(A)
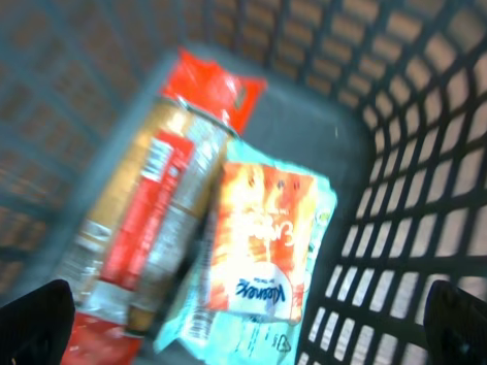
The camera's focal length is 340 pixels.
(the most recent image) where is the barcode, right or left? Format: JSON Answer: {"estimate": "left"}
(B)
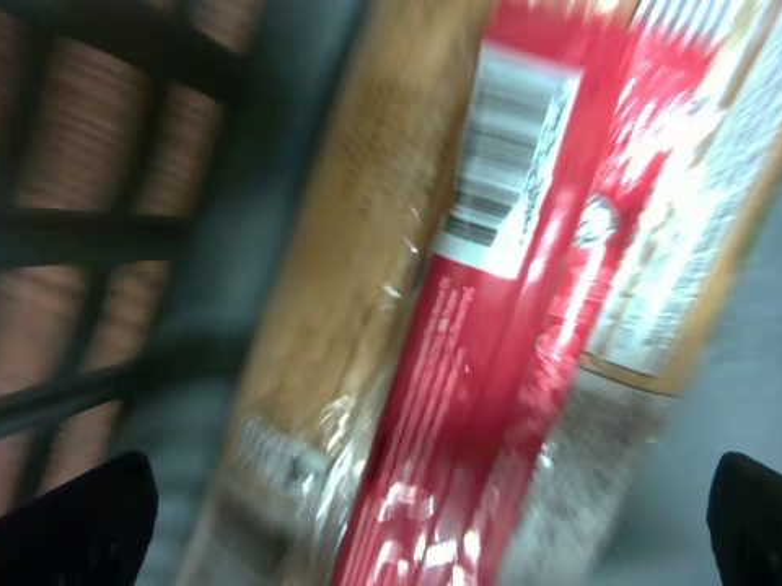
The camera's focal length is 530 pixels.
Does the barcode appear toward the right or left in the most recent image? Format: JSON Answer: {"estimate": "right"}
